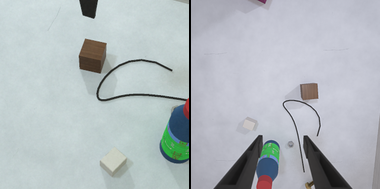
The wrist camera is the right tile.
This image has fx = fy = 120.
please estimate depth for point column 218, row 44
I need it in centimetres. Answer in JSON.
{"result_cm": 30.3}
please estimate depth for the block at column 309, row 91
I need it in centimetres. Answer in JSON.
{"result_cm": 28.5}
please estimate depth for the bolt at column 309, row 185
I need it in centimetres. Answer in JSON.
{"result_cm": 35.1}
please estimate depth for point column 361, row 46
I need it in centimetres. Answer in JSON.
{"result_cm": 30.7}
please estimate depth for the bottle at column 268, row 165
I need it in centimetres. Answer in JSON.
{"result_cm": 24.9}
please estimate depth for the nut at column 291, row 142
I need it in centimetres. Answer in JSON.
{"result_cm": 33.5}
